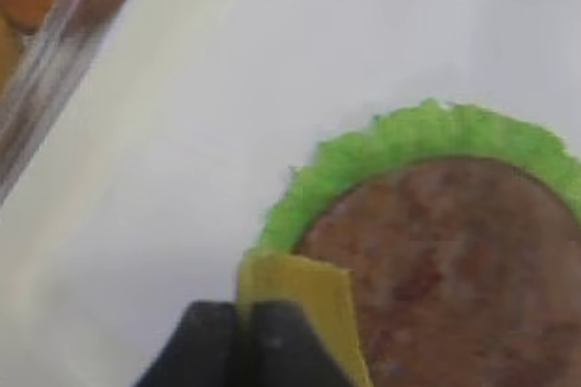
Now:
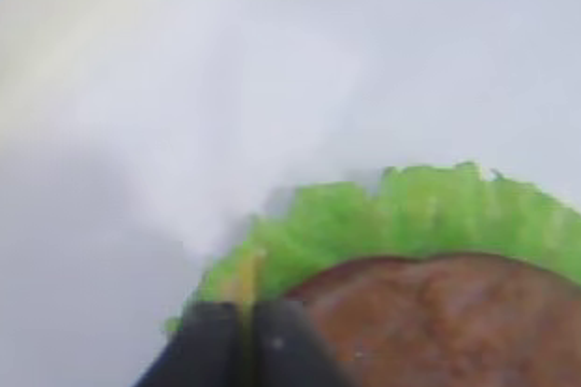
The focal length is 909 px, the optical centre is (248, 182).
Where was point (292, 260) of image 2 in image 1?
[322, 191]
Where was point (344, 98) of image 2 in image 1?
[350, 76]
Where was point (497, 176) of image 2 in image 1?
[451, 105]
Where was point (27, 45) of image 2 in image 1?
[123, 88]
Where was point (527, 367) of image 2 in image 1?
[479, 223]
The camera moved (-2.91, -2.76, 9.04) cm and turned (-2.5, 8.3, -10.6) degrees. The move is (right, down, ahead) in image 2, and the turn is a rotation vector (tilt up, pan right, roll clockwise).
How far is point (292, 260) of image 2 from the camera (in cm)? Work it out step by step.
In image 1: (322, 191)
Lens distortion: small
Without the rotation = (322, 191) rotated by (2.5, -8.3, 10.6) degrees = (192, 153)
Parallax in y = 153 − 260 = -107 px
Pixels from centre = 153 − 182 = -29 px
Depth = (focal length × move down − pixels from centre × move ahead) / parallax = (909 × (-2.76) − (-29) × 9.04) / (-107) = (-2508.84 − (-262.16)) / (-107) = -2246.68 / (-107) = 21.0 cm
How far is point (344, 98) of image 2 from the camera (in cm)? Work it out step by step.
In image 1: (350, 76)
Lens distortion: small
Without the rotation = (350, 76) rotated by (2.5, -8.3, 10.6) degrees = (240, 45)
Parallax in x = 240 − 344 = -104 px
Pixels from centre = 240 − 248 = -8 px
Depth = (focal length × move right − pixels from centre × move ahead) / parallax = (909 × (-2.91) − (-8) × 9.04) / (-104) = (-2645.19 − (-72.32)) / (-104) = -2572.87 / (-104) = 24.7 cm
